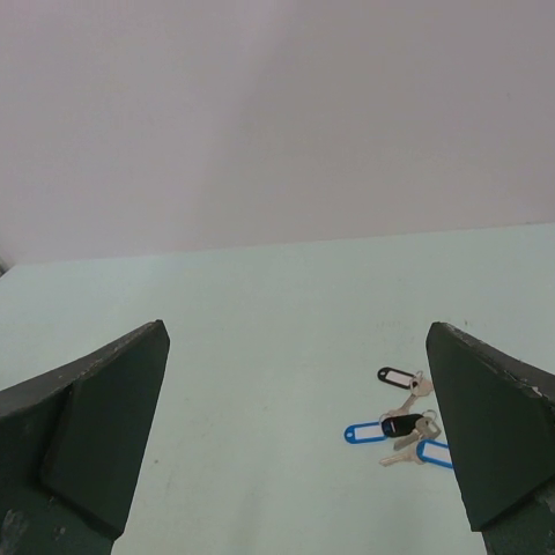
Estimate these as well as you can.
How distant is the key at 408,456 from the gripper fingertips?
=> Approximately 355mm.
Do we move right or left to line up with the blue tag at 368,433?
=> Right.
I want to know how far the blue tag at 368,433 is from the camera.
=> Approximately 478mm.
